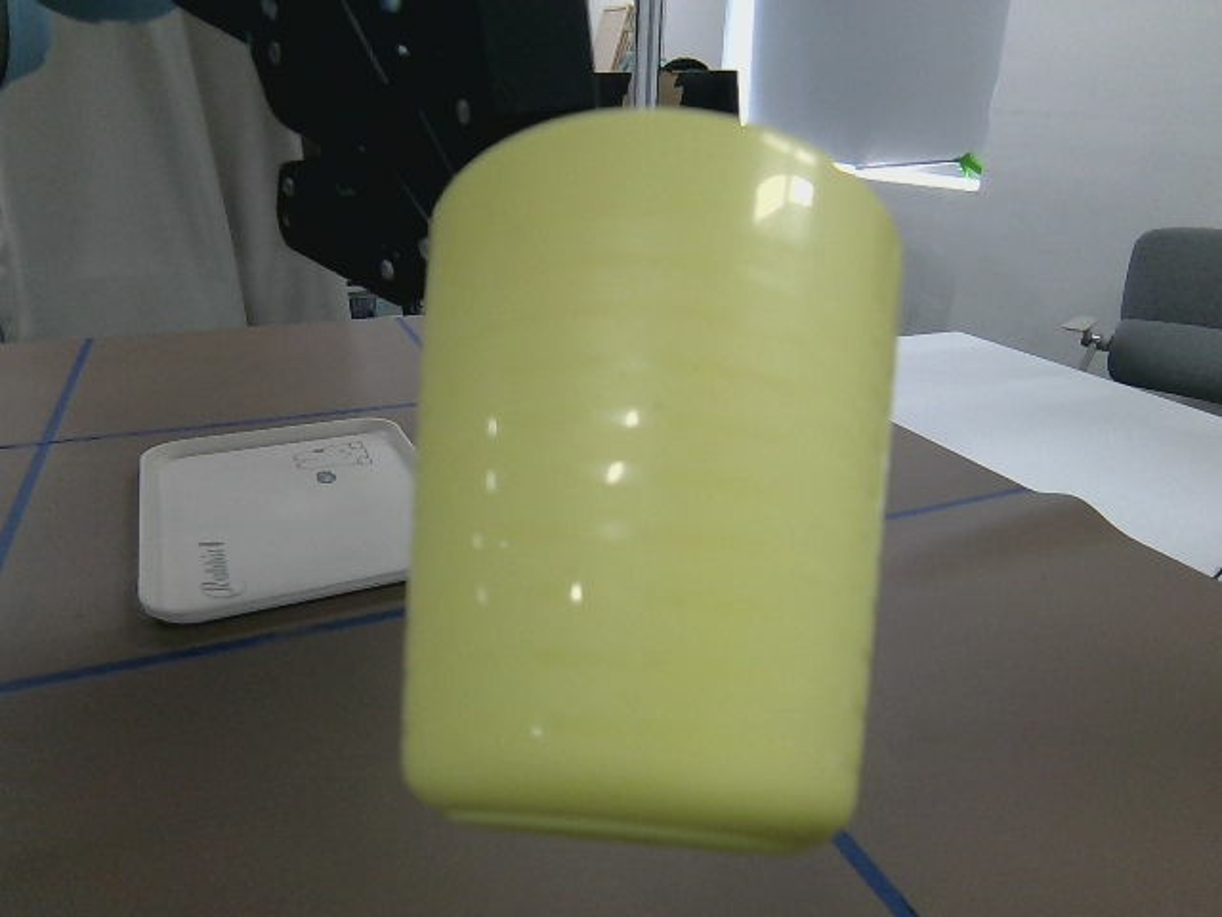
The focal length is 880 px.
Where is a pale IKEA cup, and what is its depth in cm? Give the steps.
Location: (659, 325)
Edges: (626, 837), (674, 110)
Size in the image = sqrt((674 - 626)^2 + (837 - 110)^2) = 729 px
Actual size ≈ 9.7 cm
Depth = focal length * actual size / size in the image = 880 * 9.7 / 729 = 11.7 cm
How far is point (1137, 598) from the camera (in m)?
0.608
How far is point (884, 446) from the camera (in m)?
0.137
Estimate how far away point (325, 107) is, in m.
0.220
